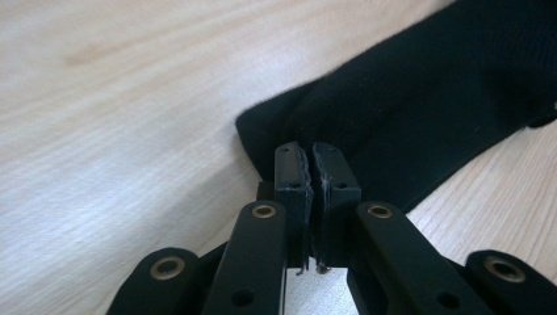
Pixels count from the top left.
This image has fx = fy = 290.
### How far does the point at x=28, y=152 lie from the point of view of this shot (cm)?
11.6 centimeters

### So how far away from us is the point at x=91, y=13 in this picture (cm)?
14.4 centimeters

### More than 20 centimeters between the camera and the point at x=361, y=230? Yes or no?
no

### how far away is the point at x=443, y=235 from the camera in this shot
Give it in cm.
14.0 centimeters

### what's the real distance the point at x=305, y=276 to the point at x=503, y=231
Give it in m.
0.110 meters

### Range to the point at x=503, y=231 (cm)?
14.8 centimeters

